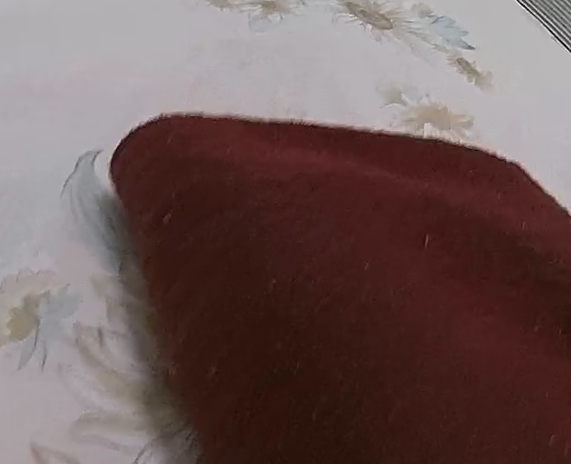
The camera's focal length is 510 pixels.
25 centimetres — is point <270, 271> closer than that to the camera? Yes or no? -> yes
Figure out whether point <437, 2> or point <319, 30> is nearer the camera. -> point <319, 30>
Camera distance of point <92, 42>? -> 34.3 centimetres
